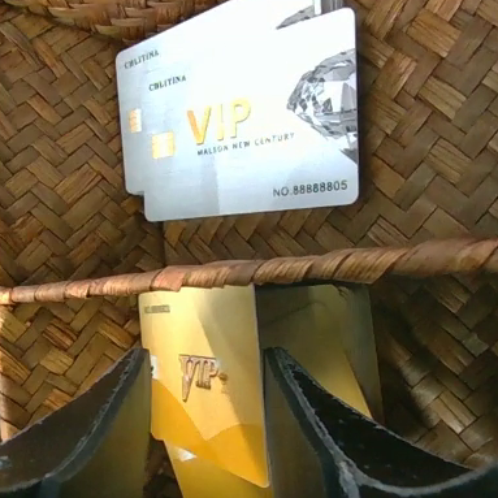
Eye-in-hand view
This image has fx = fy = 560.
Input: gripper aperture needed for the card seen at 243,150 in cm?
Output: 5.1 centimeters
